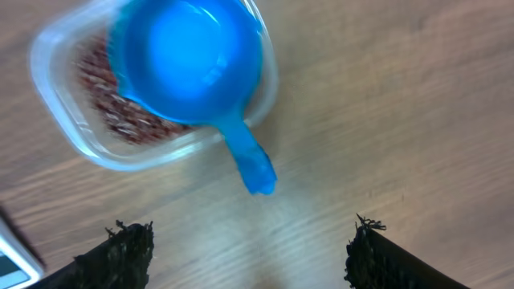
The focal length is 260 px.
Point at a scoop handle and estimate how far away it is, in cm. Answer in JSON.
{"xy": [250, 156], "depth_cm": 20.8}
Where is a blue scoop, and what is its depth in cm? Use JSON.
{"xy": [186, 45], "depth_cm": 20.2}
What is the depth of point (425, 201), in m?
0.326
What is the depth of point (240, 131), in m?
0.203
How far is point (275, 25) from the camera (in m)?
0.250
